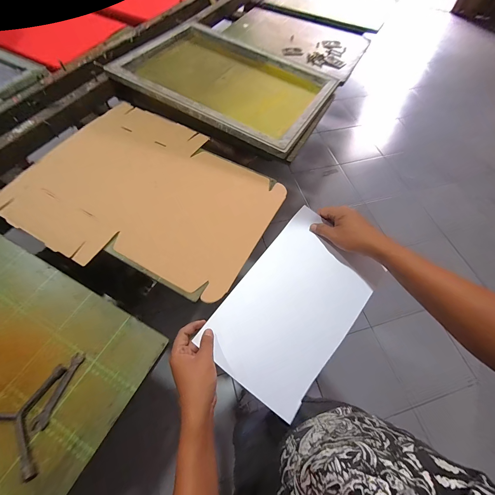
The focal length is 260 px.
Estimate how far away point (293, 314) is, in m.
0.450
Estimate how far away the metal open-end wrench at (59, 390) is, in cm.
46.6
